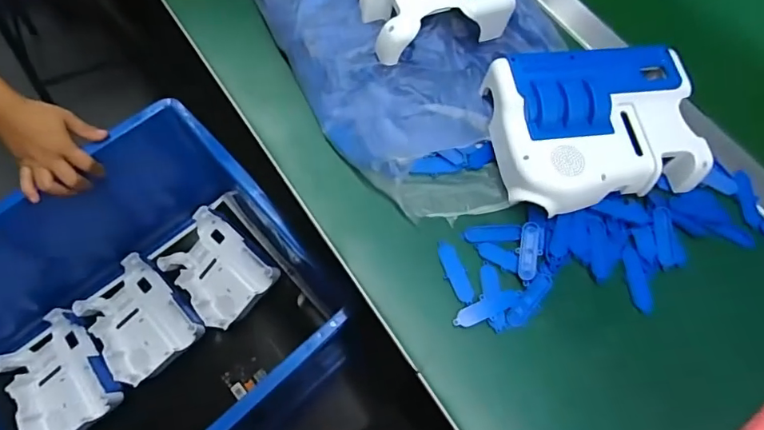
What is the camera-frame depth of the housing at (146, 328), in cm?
83.5
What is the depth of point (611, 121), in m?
0.402
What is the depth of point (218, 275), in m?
0.840
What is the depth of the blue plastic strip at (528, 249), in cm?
42.1
